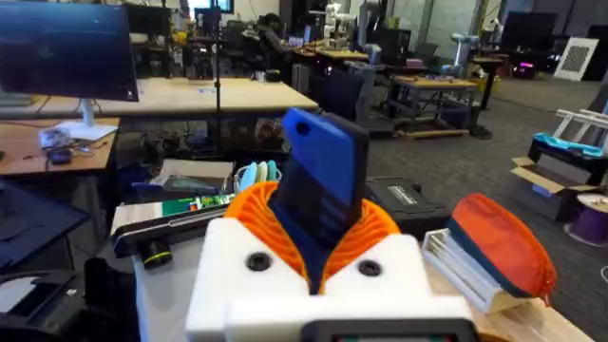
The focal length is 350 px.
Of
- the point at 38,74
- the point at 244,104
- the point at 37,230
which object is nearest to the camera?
the point at 37,230

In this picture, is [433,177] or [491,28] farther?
[491,28]

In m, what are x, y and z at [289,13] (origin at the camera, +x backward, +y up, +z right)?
(-5.255, 2.313, -0.282)

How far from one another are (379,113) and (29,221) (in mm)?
4525

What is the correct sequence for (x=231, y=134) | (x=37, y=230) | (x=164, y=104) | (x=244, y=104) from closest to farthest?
(x=37, y=230) → (x=164, y=104) → (x=244, y=104) → (x=231, y=134)

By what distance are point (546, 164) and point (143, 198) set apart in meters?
3.288

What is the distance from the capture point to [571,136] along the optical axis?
3198mm

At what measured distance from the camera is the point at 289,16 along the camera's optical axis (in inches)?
207.13

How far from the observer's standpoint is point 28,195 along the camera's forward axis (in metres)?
0.835

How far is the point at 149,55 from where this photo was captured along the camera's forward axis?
10.803 ft

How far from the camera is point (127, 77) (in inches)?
55.68

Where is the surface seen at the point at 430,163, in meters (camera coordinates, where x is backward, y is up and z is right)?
(-3.628, 0.025, 1.284)

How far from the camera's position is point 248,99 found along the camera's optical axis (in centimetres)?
237.5

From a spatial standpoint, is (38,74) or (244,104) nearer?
(38,74)

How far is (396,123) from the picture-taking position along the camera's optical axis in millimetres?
4512

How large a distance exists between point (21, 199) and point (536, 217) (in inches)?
125.65

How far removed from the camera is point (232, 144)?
2550mm

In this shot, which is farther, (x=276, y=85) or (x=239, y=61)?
(x=239, y=61)

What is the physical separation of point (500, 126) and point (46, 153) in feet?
17.901

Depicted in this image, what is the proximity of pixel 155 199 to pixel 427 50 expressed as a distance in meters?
4.945

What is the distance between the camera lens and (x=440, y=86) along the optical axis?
420.2cm

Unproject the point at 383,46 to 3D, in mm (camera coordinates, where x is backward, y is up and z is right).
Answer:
(-4607, 1598, 1000)

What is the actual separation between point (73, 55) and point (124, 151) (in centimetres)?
161.9
